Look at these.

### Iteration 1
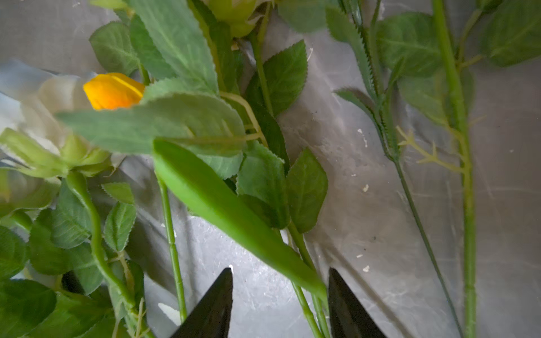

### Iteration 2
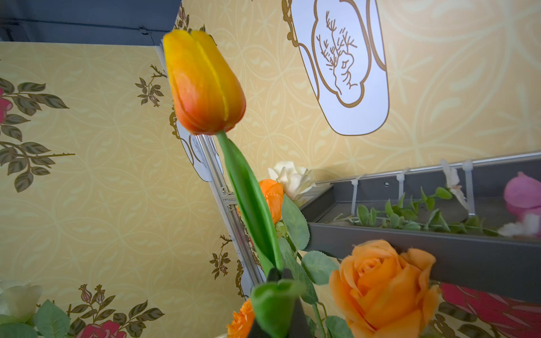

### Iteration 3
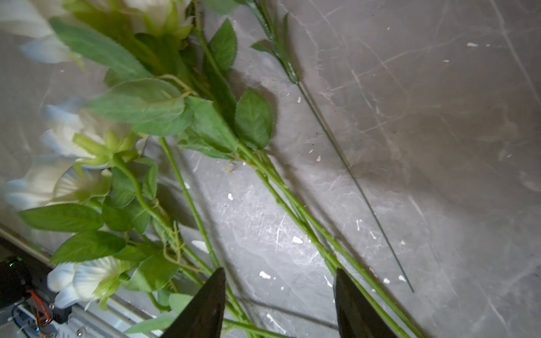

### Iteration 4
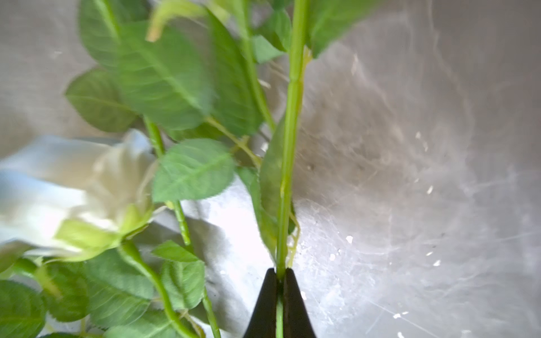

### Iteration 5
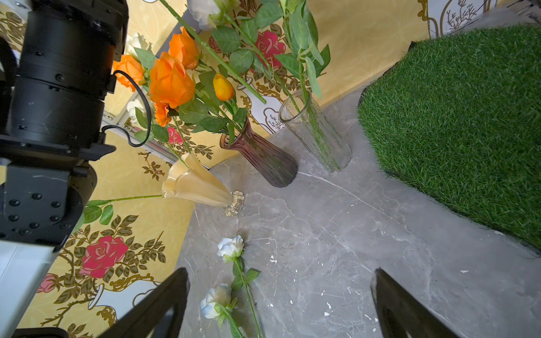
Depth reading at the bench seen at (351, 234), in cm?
38.0
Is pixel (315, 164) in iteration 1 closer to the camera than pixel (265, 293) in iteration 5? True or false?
True.
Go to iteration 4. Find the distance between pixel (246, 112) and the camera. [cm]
10.9
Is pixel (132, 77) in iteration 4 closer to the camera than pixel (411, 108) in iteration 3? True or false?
True.
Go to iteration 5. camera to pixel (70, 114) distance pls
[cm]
17.0
